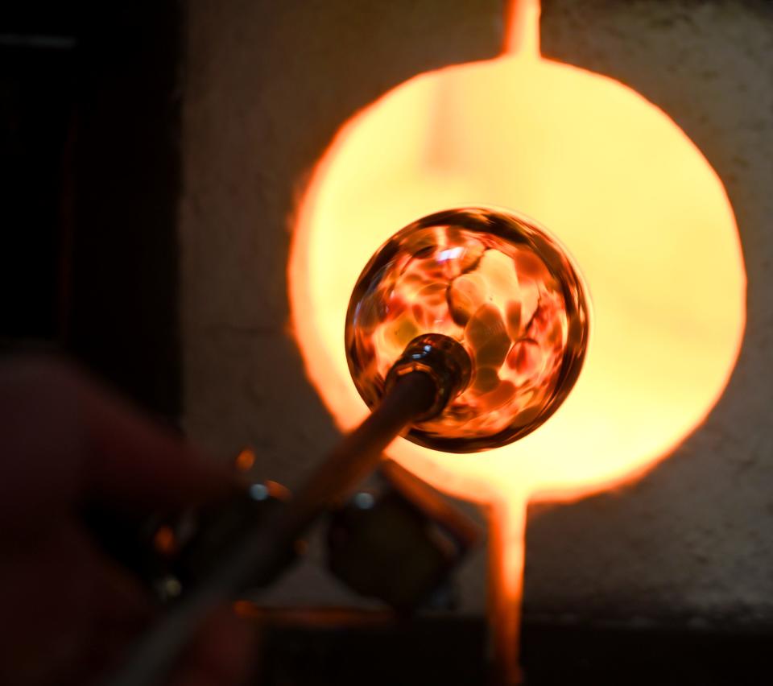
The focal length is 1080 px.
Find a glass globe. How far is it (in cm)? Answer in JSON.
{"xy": [476, 311], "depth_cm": 44.9}
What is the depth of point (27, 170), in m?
0.547
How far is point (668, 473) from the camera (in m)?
0.527
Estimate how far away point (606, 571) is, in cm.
53.4
